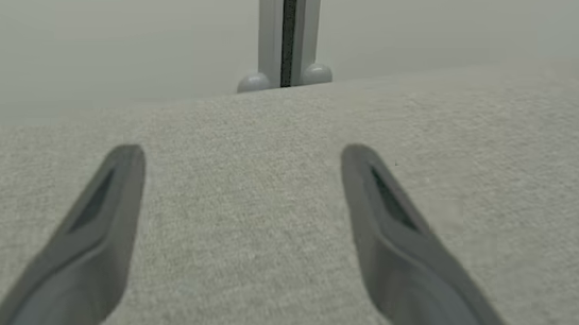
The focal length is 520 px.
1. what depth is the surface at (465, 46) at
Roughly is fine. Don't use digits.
sixty-nine centimetres
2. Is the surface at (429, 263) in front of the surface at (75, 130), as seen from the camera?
yes
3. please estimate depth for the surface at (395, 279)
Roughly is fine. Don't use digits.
eight centimetres
